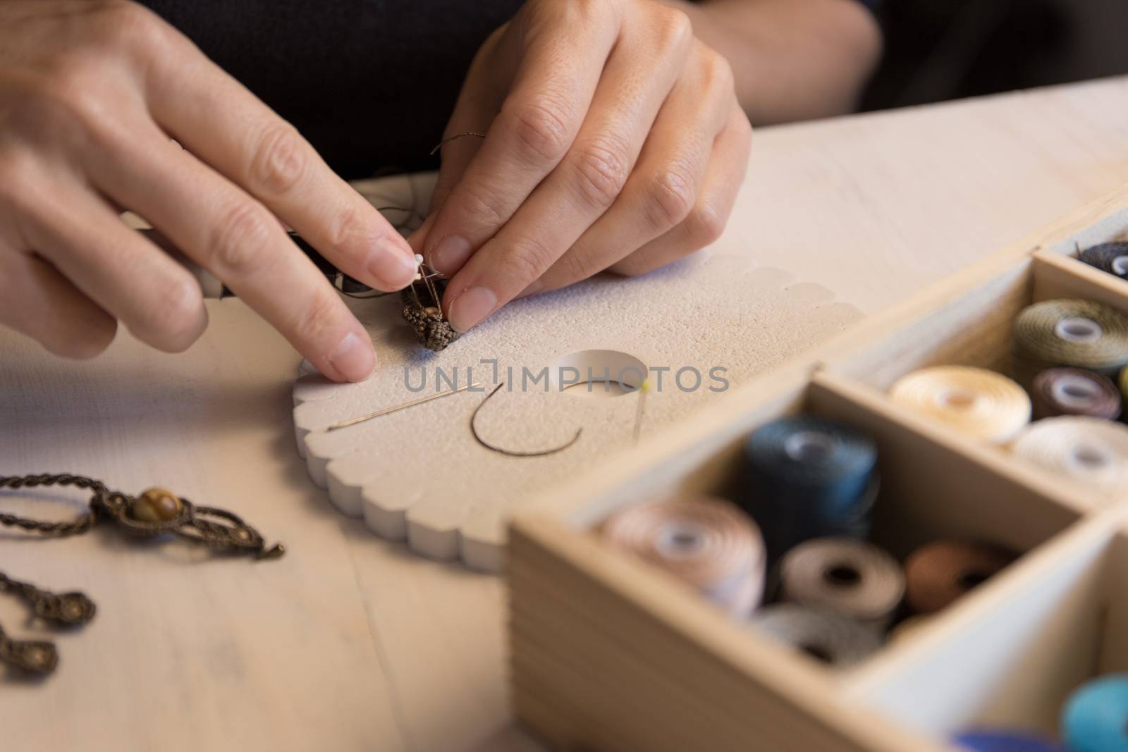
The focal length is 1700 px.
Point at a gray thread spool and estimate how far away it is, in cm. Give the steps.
Pixel: (818, 633)
Edge pixels: (755, 617), (877, 650)
Size in the image = √((877 − 755)² + (650 − 617)²) = 126 px
Physical size ≈ 2.4 cm
Depth = focal length × physical size ÷ size in the image = 1700 × 2.4 ÷ 126 = 32.4 cm
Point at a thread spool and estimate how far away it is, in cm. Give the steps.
Pixel: (697, 547)
Edge pixels: (617, 512), (763, 577)
Size in the image = √((763 − 617)² + (577 − 512)²) = 160 px
Physical size ≈ 3.0 cm
Depth = focal length × physical size ÷ size in the image = 1700 × 3.0 ÷ 160 = 31.9 cm
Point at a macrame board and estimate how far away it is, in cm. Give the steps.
Pixel: (537, 333)
Edge pixels: (311, 473), (821, 287)
Size in the image = √((821 − 311)² + (473 − 287)²) = 543 px
Physical size ≈ 13.9 cm
Depth = focal length × physical size ÷ size in the image = 1700 × 13.9 ÷ 543 = 43.5 cm
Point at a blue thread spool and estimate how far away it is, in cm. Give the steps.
Pixel: (809, 481)
Edge pixels: (740, 495), (873, 468)
Size in the image = √((873 − 740)² + (495 − 468)²) = 136 px
Physical size ≈ 2.8 cm
Depth = focal length × physical size ÷ size in the image = 1700 × 2.8 ÷ 136 = 35.0 cm
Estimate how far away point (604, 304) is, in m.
0.477
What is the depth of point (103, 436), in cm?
43.2
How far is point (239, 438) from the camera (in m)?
0.433
